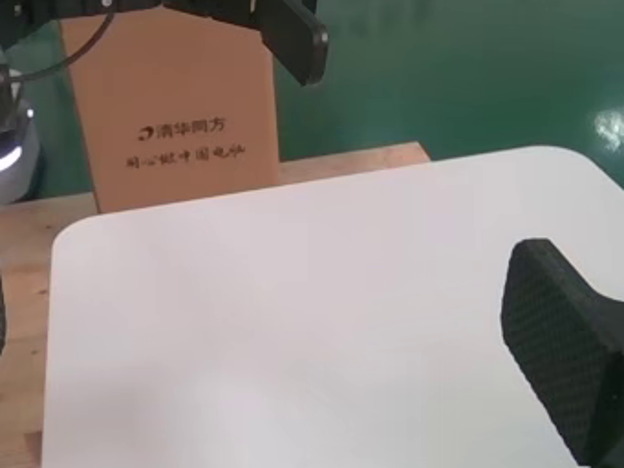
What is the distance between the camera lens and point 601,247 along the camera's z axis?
2.498ft

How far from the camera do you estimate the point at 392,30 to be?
2.522 m

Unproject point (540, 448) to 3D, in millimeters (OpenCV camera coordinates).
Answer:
(153, 146, 568)

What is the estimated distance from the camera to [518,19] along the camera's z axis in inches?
101.17

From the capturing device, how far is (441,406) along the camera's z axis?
1.943 feet

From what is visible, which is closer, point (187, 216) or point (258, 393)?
point (258, 393)

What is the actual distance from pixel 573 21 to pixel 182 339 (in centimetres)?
225.5

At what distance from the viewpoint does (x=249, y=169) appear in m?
1.531

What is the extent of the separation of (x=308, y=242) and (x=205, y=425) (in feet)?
0.782

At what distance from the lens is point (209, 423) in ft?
1.854

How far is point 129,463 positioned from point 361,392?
17.7cm

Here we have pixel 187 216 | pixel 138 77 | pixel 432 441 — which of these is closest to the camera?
pixel 432 441

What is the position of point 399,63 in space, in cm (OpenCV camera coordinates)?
(24.5, -49.4, 234.6)

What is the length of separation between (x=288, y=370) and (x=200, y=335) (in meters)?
0.079

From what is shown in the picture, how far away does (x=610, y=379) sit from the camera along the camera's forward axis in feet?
0.386

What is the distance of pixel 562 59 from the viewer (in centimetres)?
236.3

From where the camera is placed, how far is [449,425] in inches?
22.74

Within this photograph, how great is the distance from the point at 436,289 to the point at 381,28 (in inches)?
77.37

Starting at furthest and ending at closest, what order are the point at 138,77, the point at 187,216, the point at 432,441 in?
the point at 138,77
the point at 187,216
the point at 432,441

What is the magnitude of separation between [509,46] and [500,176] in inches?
66.18

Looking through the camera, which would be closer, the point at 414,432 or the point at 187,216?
the point at 414,432

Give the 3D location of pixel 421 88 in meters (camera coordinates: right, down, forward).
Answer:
(0.291, -0.398, 2.230)
